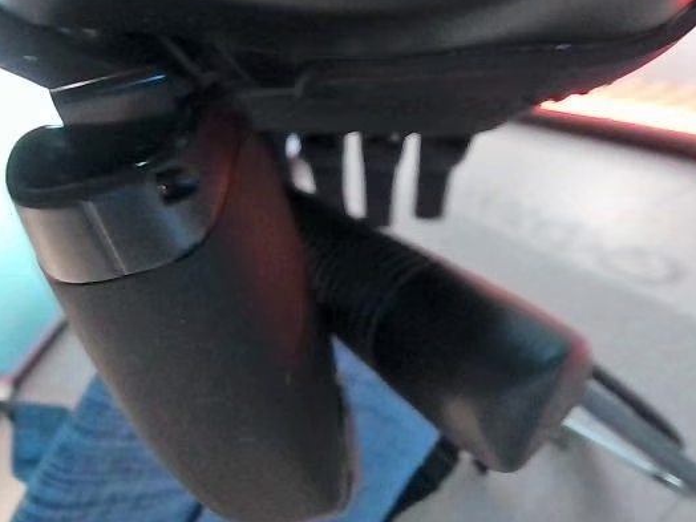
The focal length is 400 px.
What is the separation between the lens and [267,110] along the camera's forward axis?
2.65 inches

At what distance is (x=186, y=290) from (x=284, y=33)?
0.122ft

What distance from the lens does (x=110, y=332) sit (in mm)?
57

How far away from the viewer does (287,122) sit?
7.3 cm

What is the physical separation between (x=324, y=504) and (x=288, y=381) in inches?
1.17

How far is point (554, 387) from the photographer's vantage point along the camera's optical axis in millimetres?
62

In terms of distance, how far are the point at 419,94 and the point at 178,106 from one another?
0.115 feet

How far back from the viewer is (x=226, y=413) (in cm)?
6.4

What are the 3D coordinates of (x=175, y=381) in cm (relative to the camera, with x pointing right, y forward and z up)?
(-2.7, 6.1, -1.9)

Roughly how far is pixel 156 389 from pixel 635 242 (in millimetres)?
789

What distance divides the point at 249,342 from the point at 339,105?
0.041 metres

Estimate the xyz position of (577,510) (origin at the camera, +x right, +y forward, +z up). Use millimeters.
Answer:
(311, 554, -340)

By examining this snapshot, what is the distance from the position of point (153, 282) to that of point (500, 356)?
53 millimetres

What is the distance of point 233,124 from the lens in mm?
59

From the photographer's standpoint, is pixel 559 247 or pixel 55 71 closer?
pixel 55 71

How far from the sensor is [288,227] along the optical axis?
0.070m

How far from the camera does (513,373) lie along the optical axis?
0.204 ft

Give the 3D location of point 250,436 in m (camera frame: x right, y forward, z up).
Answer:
(-0.017, 0.067, -0.030)

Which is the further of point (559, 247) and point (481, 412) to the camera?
point (559, 247)

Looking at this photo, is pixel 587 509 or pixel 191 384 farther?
pixel 587 509

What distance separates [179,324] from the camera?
57 mm
